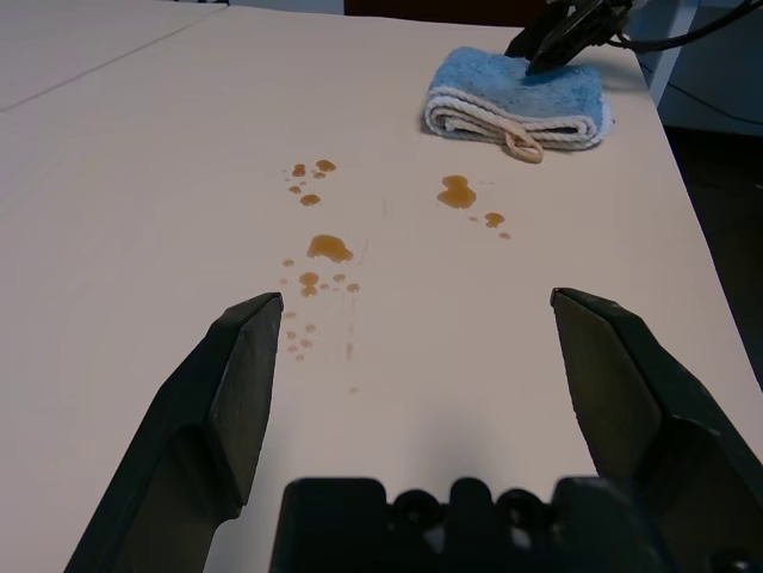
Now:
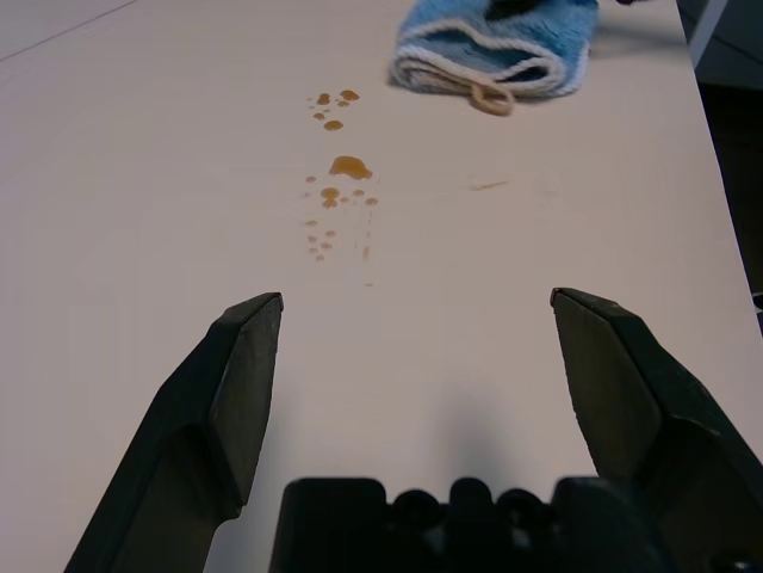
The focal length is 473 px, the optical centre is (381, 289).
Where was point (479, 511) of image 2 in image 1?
on the gripper
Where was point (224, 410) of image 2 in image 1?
on the gripper
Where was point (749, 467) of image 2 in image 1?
on the gripper
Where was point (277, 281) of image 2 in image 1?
hidden
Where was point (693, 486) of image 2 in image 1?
on the gripper
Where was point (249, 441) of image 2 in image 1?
on the gripper
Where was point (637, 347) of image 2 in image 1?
on the gripper
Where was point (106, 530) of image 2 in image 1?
on the gripper
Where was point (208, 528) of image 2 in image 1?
on the gripper
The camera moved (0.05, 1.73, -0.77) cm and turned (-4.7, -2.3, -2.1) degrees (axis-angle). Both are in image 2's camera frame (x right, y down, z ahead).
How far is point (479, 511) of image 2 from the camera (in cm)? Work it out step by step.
In image 1: it moves with the camera, so can't triangulate
Depth: about 6.2 cm
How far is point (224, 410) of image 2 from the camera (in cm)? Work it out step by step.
In image 1: it moves with the camera, so can't triangulate
Depth: about 8.2 cm
